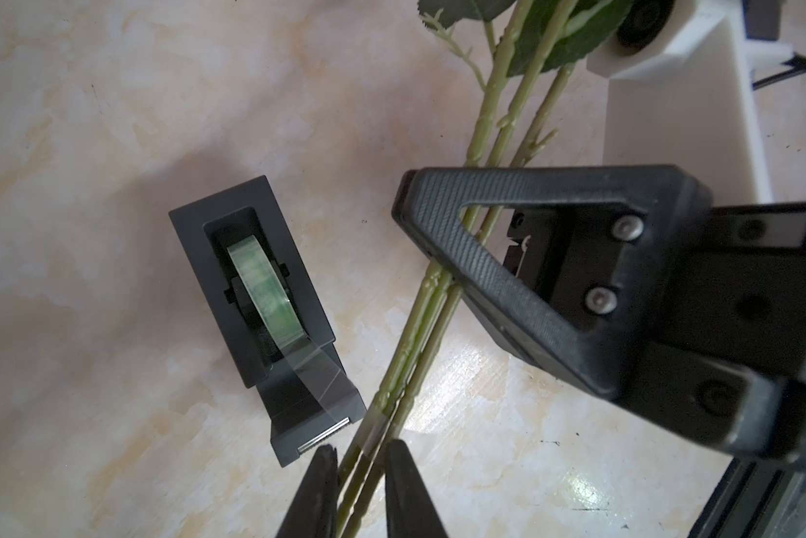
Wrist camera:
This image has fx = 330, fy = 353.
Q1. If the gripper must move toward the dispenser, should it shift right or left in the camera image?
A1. Left

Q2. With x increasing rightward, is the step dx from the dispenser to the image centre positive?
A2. Yes

